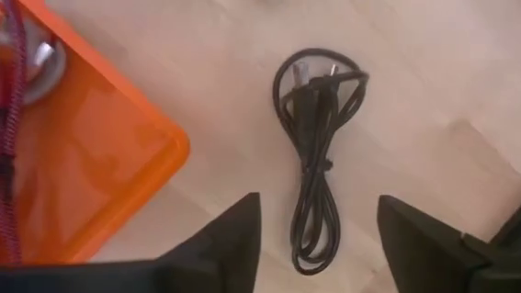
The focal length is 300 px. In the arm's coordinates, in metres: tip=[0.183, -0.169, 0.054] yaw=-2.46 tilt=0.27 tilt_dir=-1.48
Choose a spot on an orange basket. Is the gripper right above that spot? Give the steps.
Orange basket: pixel (103, 148)
Where the gripper would land: (292, 180)
Error right in the image ≈ -0.102 m
Error up in the image ≈ 0.021 m
Image right, in the arm's axes = (cos(yaw), sin(yaw)) = (cos(-2.46), sin(-2.46)) = (-0.777, -0.630)
Image up, in the arm's axes = (-sin(yaw), cos(yaw)) = (0.630, -0.777)
Move = error right · image right + error up · image up = -0.102 · (-0.777, -0.630) + 0.021 · (0.630, -0.777) = (0.092, 0.048) m
Goal = tip + move = (0.183, -0.169) + (0.092, 0.048) = (0.275, -0.121) m
Distance to move = √(0.092² + 0.048²) = 0.104 m
Lined up (within 0.02 m)? 0.104 ≥ 0.02, so no
